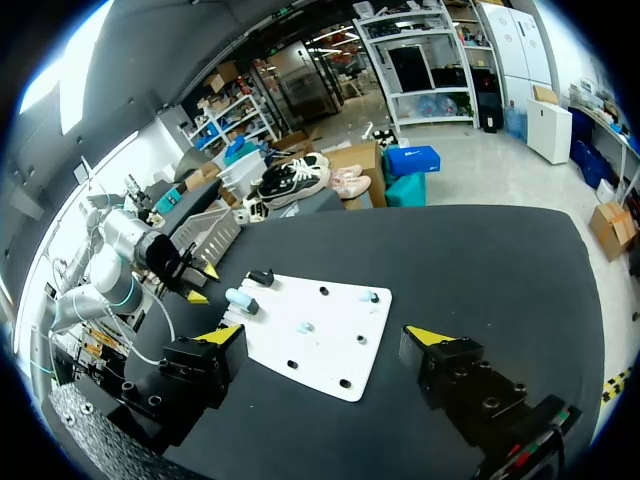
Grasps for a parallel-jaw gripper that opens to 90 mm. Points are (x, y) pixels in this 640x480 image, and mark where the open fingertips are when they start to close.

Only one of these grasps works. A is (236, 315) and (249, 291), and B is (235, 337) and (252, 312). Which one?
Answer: A

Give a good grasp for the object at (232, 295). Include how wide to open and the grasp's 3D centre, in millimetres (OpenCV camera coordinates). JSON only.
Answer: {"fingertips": [[240, 315], [252, 293]], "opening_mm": 46, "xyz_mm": [-138, 95, 349]}

